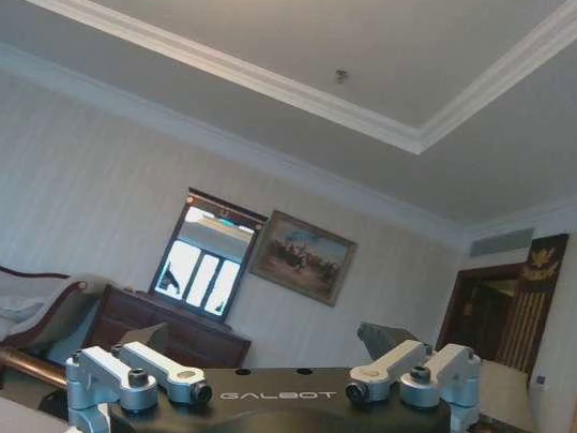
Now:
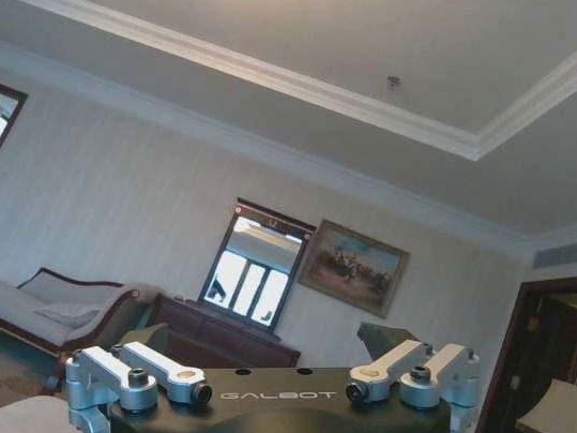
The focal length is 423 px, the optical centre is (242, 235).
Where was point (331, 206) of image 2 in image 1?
[282, 197]
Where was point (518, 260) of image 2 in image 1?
[456, 250]
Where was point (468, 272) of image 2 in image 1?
[411, 262]
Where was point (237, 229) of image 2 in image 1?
[188, 219]
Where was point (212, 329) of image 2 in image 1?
[163, 320]
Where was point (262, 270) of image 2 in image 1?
[216, 260]
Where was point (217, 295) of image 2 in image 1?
[170, 286]
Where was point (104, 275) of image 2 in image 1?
[49, 267]
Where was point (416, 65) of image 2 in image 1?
[363, 60]
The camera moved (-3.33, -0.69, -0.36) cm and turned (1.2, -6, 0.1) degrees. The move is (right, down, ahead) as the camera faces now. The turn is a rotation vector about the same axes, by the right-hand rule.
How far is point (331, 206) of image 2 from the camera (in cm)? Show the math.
In image 1: (282, 197)
Lens distortion: small
Corrected for the turn = (282, 197) rotated by (-1.2, 6, -0.1) degrees = (327, 205)
Shift in x = 327 - 331 = -4 px, too small to triangulate
Depth by eye ~ 373.0 cm
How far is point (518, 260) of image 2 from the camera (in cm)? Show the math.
In image 1: (456, 250)
Lens distortion: small
Corrected for the turn = (456, 250) rotated by (-1.2, 6, -0.1) degrees = (515, 260)
Shift in x = 515 - 518 = -3 px, too small to triangulate
Depth by eye ~ 357.6 cm
